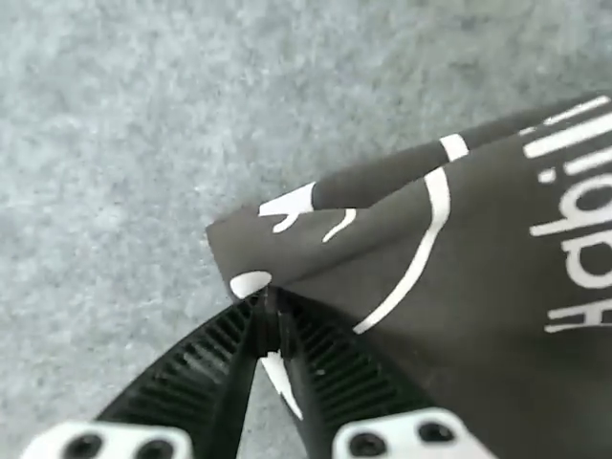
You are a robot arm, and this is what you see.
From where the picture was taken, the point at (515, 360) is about 11.8 cm away.
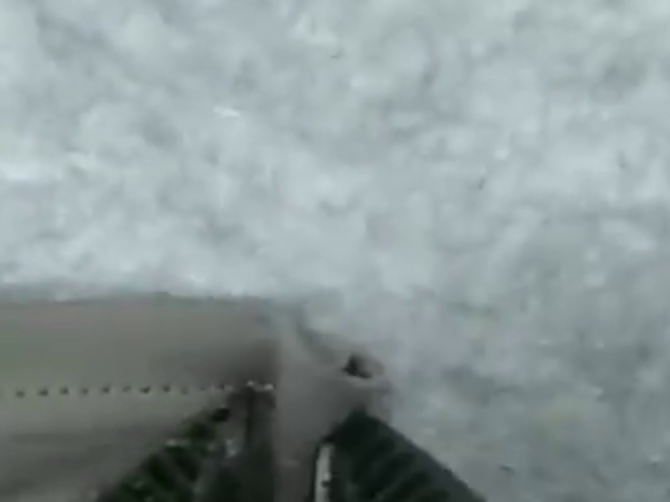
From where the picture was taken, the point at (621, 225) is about 11.0 cm away.
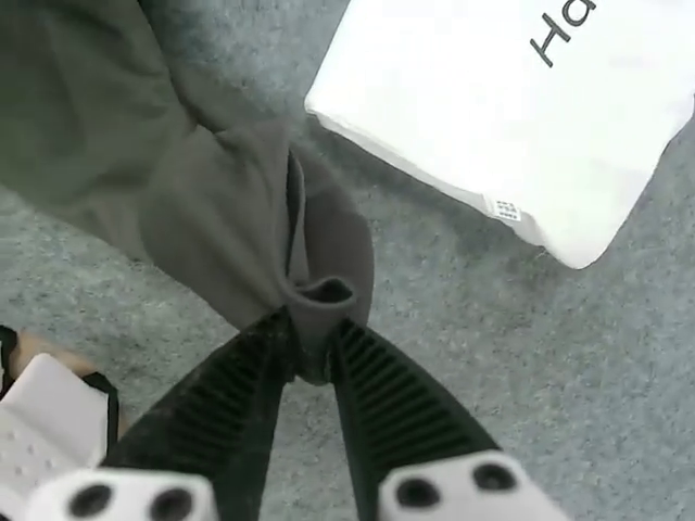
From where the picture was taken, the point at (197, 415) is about 9.3 cm away.
